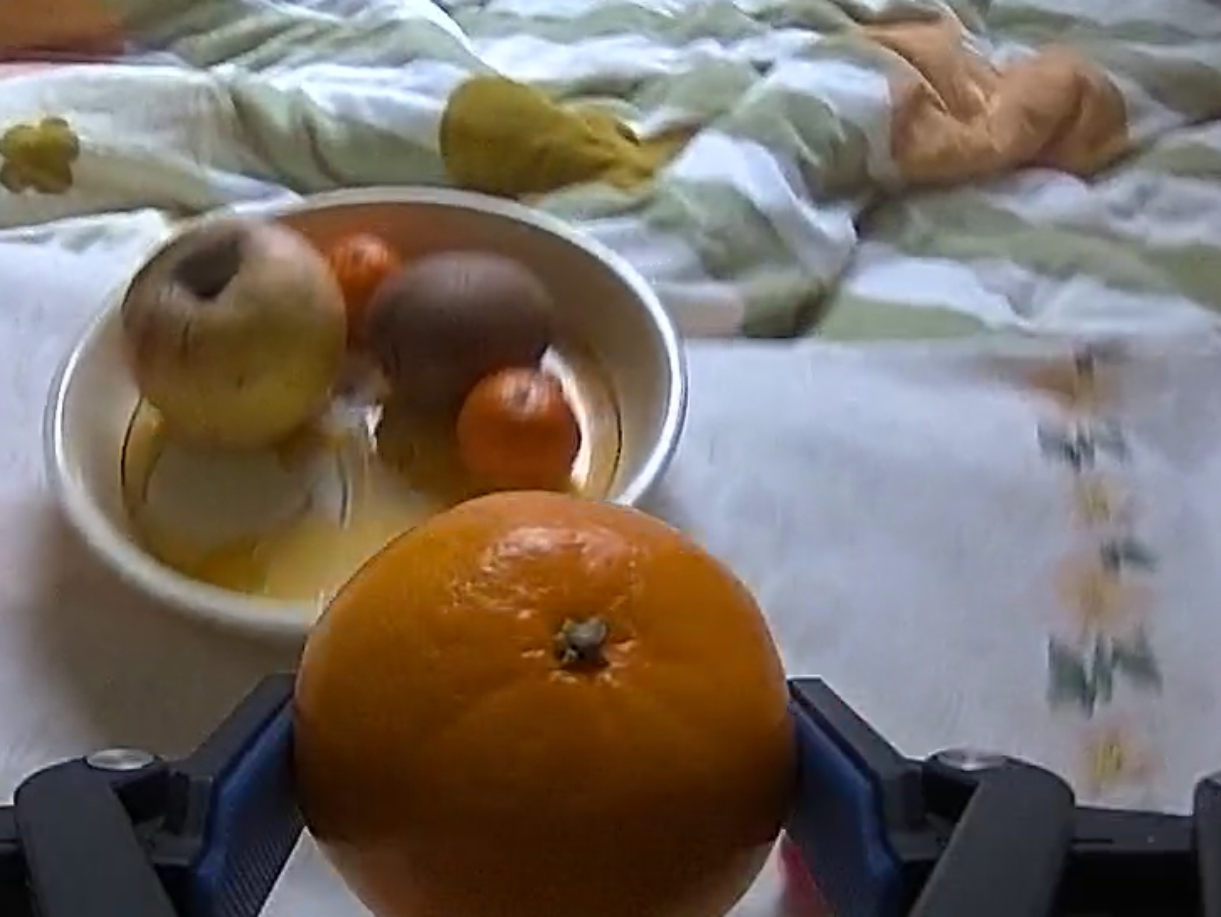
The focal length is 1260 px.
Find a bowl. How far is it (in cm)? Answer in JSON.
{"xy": [655, 364], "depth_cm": 38.8}
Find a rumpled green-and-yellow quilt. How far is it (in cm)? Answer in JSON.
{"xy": [352, 10], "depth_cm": 96.5}
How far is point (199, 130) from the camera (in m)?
0.842
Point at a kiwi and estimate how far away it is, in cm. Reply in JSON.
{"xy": [461, 322], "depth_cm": 38.3}
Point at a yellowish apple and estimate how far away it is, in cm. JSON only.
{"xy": [234, 330], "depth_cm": 35.4}
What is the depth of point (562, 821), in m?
0.106
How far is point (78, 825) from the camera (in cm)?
8.5
